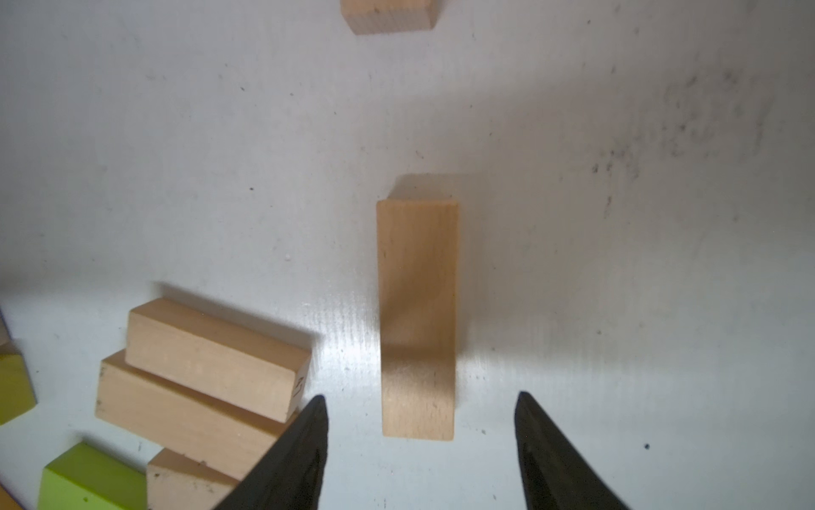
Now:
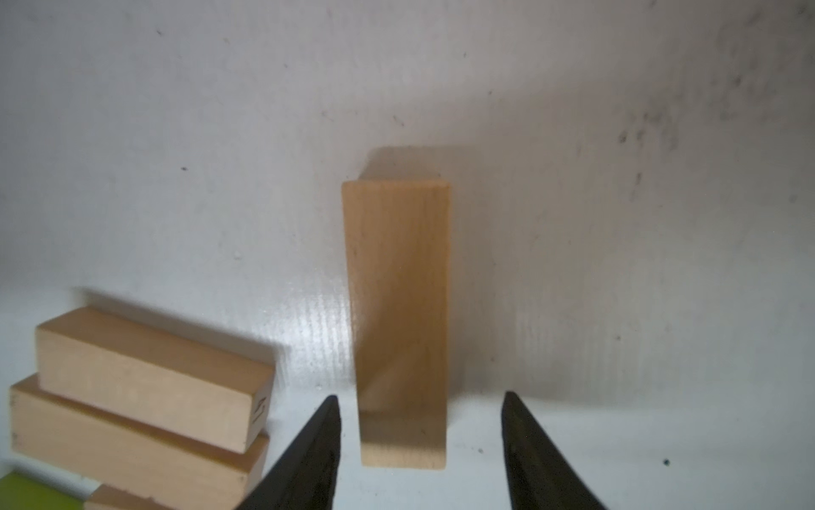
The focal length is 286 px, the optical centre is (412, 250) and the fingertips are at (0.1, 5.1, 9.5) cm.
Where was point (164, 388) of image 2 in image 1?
[225, 364]
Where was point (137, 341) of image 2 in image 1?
[204, 325]
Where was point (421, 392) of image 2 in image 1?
[434, 373]
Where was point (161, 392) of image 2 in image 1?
[222, 368]
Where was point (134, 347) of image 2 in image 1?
[202, 330]
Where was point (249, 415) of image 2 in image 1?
[291, 389]
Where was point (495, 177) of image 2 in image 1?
[495, 198]
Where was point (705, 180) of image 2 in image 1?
[663, 203]
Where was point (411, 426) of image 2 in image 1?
[425, 401]
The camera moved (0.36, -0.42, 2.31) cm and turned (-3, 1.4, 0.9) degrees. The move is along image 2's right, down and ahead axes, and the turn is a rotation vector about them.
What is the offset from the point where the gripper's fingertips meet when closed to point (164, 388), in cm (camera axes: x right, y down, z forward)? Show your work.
Same point in image 1: (225, 364)
Lens distortion: small
With the camera's turn undone = (225, 364) rotated by (3, -1.4, -0.9) degrees = (220, 352)
Parallax in x = 220 - 164 = 56 px
Pixels from centre = 220 - 412 = -192 px
Depth = (focal length * move right - pixels from centre * move ahead) / parallax = (286 * 0.36 - (-192) * 2.31) / 56 = (102.96 - (-443.52)) / 56 = 546.48 / 56 = 9.8 cm
Right of the camera: about -8.5 cm
Down from the camera: about 4.4 cm
From the fingertips = (right, down, depth) - fingertips = (-8.5, 4.4, 9.8) - (0.1, 5.1, 9.5) = (-8.6, -0.7, 0.3) cm
Would the fingertips close on that exact spot? no
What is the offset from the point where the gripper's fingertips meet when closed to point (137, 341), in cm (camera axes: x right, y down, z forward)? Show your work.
Same point in image 1: (204, 325)
Lens distortion: small
With the camera's turn undone = (204, 325) rotated by (3, -1.4, -0.9) degrees = (197, 314)
Parallax in x = 197 - 137 = 60 px
Pixels from centre = 197 - 412 = -215 px
Depth = (focal length * move right - pixels from centre * move ahead) / parallax = (286 * 0.36 - (-215) * 2.31) / 60 = (102.96 - (-496.65)) / 60 = 599.61 / 60 = 10.0 cm
Right of the camera: about -9.7 cm
Down from the camera: about 3.0 cm
From the fingertips = (right, down, depth) - fingertips = (-9.7, 3.0, 10.0) - (0.1, 5.1, 9.5) = (-9.8, -2.1, 0.5) cm
Would the fingertips close on that exact spot? no
